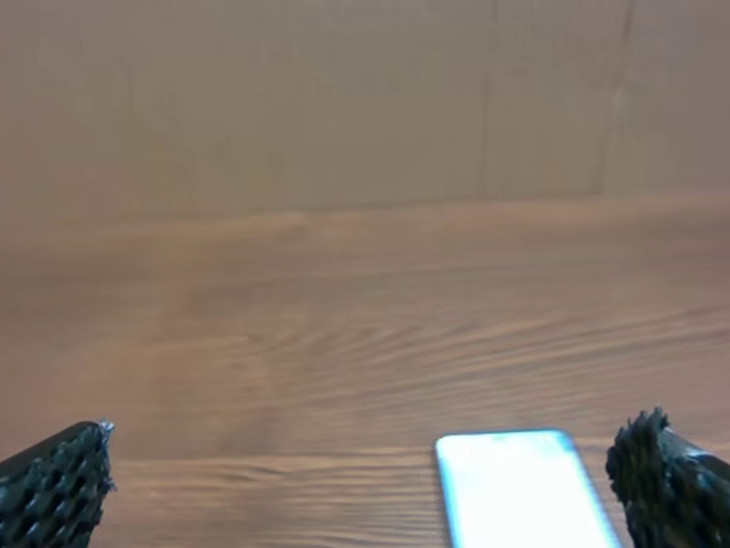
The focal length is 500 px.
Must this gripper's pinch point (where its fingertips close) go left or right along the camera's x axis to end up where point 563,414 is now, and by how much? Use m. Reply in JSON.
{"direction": "right", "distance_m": 0.131}

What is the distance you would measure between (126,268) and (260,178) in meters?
0.190

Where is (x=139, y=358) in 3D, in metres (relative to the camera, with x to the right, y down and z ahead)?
(-0.179, 0.067, 0.384)

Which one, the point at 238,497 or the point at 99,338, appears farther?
the point at 99,338

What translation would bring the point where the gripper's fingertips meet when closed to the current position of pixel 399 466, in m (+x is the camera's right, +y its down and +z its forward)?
(0.024, 0.079, 0.195)

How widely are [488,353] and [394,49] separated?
35.4 cm

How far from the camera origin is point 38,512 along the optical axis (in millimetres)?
68

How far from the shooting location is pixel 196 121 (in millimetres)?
567

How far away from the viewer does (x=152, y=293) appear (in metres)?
0.467

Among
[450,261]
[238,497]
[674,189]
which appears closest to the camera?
[238,497]

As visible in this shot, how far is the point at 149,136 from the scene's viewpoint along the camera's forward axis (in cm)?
57.2

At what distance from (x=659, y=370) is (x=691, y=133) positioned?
39.6 cm

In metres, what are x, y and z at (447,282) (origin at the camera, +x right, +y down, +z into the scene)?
(0.076, 0.008, 0.458)

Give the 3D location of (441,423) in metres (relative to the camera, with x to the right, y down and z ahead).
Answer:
(0.049, 0.095, 0.315)

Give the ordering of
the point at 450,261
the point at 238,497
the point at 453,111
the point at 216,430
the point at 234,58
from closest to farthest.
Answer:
the point at 238,497
the point at 216,430
the point at 450,261
the point at 234,58
the point at 453,111

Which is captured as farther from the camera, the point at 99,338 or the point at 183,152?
the point at 183,152

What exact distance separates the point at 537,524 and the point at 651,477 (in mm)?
199

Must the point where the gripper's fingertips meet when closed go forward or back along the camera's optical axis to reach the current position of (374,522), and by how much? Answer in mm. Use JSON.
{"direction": "forward", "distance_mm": 165}

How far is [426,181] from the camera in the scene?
0.617m

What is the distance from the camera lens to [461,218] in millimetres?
577

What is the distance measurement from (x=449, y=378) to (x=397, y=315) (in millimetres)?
84

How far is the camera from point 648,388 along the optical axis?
1.098ft

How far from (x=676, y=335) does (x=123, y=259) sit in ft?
1.722

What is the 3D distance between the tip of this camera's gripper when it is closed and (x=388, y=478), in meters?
0.206

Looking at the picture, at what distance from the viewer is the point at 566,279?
0.453 meters

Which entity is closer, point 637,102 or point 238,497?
point 238,497

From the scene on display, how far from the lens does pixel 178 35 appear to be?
52.2 cm
